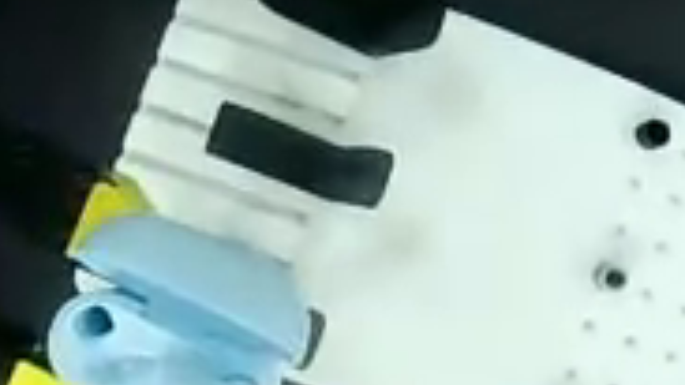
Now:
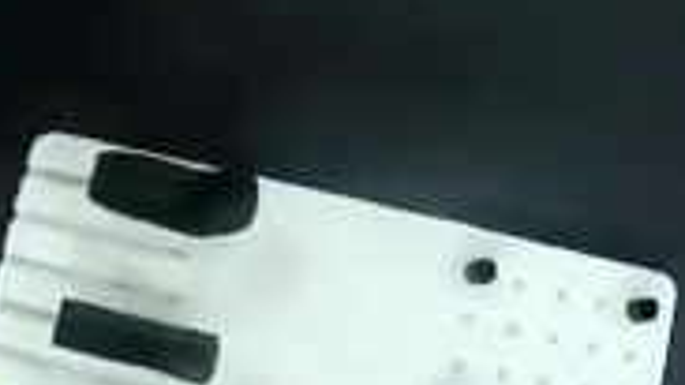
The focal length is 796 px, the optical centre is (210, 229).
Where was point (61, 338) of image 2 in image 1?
[216, 147]
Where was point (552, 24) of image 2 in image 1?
out of view
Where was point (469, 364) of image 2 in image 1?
[630, 230]
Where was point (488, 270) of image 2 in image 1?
[659, 134]
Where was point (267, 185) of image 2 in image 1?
[447, 8]
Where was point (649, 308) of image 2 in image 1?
out of view
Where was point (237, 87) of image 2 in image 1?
out of view
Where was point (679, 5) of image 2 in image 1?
out of view
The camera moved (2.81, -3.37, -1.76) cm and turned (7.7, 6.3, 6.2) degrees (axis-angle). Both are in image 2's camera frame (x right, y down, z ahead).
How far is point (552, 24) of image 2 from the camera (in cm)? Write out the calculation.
Same point in image 1: out of view, so can't triangulate
Estimated depth: about 34.6 cm
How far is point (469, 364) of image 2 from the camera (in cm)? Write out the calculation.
Same point in image 1: (630, 230)
Lens distortion: too large to triangulate
Estimated depth: about 31.6 cm
